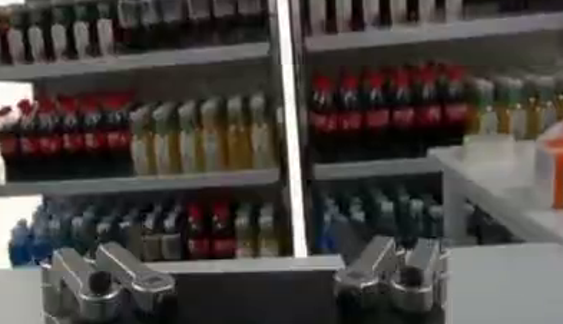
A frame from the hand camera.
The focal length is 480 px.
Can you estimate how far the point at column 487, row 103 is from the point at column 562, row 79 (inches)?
8.0 in.
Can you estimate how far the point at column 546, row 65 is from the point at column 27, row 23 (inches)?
64.8 in.
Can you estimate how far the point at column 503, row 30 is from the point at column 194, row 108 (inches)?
34.7 in.
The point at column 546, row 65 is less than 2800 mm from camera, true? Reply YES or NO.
YES.
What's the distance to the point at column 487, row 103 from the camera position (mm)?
1348 mm.
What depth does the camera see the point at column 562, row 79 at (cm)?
134.4 cm.
